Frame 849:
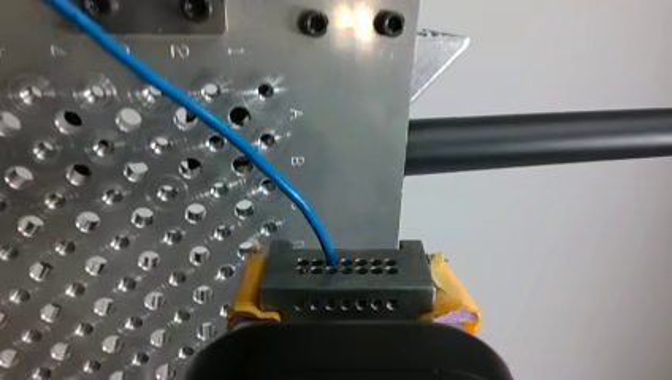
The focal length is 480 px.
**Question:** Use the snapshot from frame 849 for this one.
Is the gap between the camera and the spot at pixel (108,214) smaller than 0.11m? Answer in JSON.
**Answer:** {"answer": false}

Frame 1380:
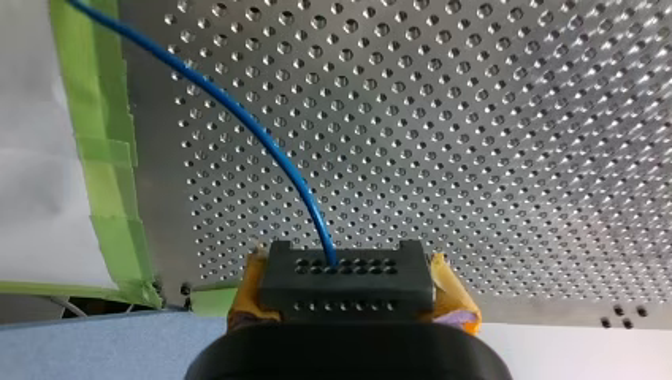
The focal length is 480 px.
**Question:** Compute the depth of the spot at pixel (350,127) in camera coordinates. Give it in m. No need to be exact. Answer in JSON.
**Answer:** {"answer_m": 0.36}

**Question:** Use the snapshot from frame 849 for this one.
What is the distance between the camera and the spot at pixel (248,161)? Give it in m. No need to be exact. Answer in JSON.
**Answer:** {"answer_m": 0.19}

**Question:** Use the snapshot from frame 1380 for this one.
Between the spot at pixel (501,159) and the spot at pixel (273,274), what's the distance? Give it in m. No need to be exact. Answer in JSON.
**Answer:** {"answer_m": 0.32}

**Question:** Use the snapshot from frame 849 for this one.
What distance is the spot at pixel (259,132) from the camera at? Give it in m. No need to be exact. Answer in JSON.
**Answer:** {"answer_m": 0.19}

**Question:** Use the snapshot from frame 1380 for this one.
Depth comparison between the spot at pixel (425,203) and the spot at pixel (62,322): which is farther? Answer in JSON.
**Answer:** {"answer": "spot at pixel (62,322)"}

